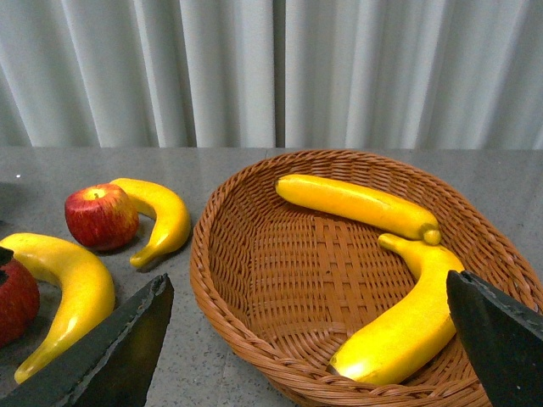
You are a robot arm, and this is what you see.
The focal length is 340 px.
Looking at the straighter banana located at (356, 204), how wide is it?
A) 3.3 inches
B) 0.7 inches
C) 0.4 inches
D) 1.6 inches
D)
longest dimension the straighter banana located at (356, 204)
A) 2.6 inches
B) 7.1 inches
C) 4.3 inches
B)
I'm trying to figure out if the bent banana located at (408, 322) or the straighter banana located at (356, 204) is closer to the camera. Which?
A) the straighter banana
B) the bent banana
B)
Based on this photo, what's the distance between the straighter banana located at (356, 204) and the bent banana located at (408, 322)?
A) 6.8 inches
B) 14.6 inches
A)
